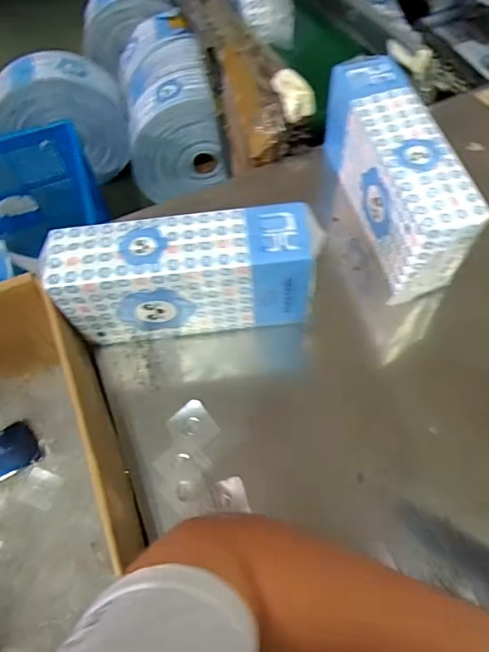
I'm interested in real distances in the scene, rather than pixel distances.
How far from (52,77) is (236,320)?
1.500 metres

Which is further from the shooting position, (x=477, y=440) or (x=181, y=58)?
(x=181, y=58)

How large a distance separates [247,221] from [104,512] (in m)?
0.371

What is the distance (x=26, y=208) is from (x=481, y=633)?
1.832 metres

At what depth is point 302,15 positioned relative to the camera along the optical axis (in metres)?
1.134

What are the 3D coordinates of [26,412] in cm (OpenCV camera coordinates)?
(-39.0, 15.5, 85.5)

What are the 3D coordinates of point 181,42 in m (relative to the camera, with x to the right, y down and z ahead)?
(-0.207, -0.924, 1.564)

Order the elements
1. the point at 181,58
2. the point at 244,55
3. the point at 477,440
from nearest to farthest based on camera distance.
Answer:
the point at 477,440 → the point at 244,55 → the point at 181,58

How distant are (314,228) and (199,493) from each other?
0.356 metres

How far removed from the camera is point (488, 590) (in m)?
0.512

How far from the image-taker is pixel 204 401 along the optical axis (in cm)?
65.1

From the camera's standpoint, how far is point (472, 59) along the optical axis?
1.812m

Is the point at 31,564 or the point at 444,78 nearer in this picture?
the point at 31,564

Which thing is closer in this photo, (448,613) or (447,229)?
(448,613)

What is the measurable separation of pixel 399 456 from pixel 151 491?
30.7 centimetres

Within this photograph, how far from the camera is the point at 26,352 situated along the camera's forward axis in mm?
847

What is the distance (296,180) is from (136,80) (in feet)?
3.241

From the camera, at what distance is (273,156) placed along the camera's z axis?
90.2cm

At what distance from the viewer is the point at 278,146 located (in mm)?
866

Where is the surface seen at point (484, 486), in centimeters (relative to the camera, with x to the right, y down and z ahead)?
(29.1, 19.4, 58.1)

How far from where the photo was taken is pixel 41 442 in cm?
82.0

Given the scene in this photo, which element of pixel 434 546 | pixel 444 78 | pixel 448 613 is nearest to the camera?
pixel 448 613

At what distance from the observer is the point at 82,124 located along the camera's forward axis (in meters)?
1.864
